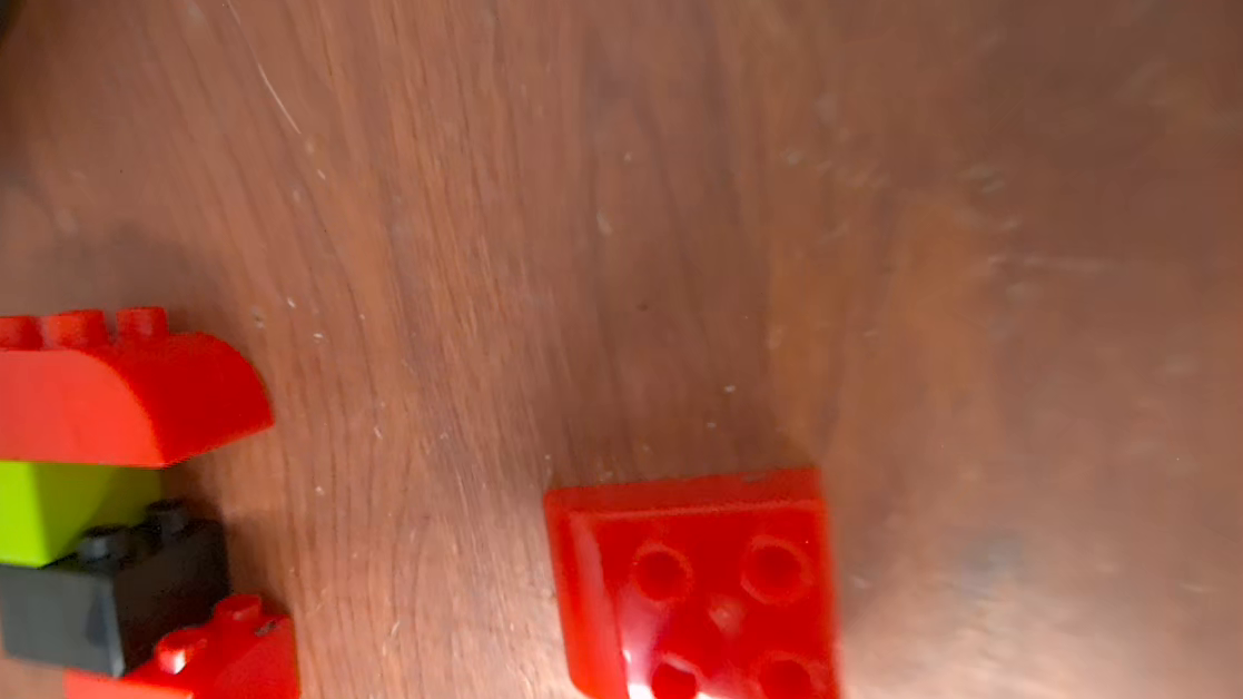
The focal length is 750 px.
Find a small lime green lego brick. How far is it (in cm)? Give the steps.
Pixel: (8, 512)
Opposite edges: (16, 565), (40, 463)
Size in the image = sqrt((40 - 16)**2 + (565 - 463)**2) = 105 px
Physical size ~ 2.0 cm
Distance = focal length * physical size / size in the image = 750 * 2.0 / 105 = 14.3 cm
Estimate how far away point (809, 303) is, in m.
0.122
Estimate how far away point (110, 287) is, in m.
0.161
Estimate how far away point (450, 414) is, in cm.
14.4
